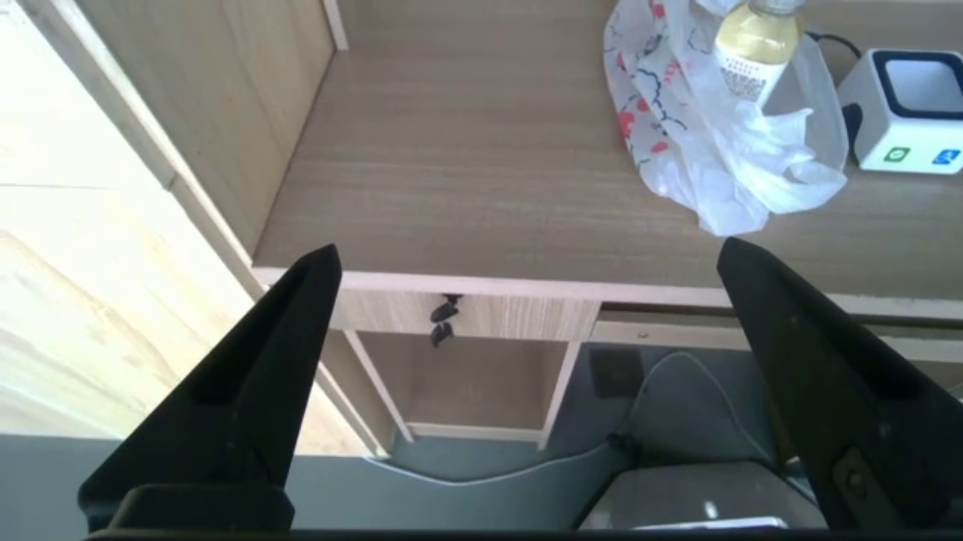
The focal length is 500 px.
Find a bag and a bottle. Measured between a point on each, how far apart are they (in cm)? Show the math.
Bag: at (724, 158), depth ≈ 38.9 cm
Bottle: at (760, 32), depth ≈ 37.6 cm
Difference in the image plane ≈ 9.6 cm
Depth difference = 38.9 - 37.6 = 1.3 cm
Total distance = √(difference in the image plane² + depth difference²) = √(9.6² + 1.3²) = 9.7 cm
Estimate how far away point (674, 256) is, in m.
0.43
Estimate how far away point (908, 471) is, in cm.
7.3
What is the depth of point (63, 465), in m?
1.05
